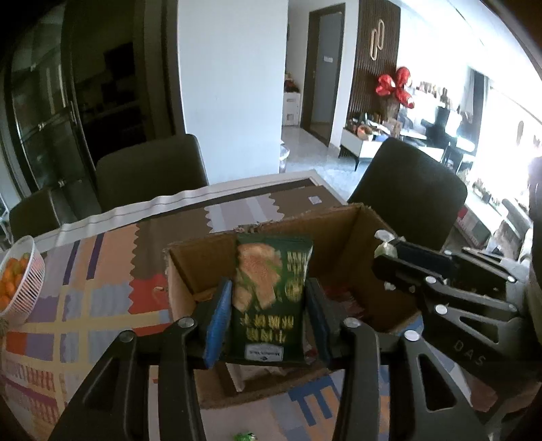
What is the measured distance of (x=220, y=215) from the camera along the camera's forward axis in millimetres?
442

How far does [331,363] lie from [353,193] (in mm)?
783

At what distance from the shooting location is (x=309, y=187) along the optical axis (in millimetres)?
531

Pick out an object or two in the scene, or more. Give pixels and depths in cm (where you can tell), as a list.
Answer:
- open cardboard box [352, 234]: 26.6 cm
- small green wrapper [245, 436]
- patterned cloth [101, 271]: 31.5 cm
- green snack packet [271, 295]: 10.7 cm

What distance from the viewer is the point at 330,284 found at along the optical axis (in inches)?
12.20

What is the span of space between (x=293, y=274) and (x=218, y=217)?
349 mm

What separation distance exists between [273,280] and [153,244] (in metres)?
0.351

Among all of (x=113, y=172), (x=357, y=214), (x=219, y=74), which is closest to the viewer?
(x=357, y=214)

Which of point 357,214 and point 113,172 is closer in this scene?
point 357,214

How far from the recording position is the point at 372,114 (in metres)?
2.022

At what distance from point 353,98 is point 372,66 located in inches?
19.11

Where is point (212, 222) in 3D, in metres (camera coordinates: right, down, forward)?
(-0.117, -0.018, 0.428)

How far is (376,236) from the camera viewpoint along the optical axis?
0.149 m

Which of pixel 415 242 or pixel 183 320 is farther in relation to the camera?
pixel 415 242

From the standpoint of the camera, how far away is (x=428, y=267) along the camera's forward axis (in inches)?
4.61

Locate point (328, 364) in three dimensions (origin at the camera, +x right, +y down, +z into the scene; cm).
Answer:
(2.2, 4.9, 6.3)

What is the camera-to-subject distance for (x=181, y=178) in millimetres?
576

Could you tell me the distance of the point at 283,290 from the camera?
0.359 ft
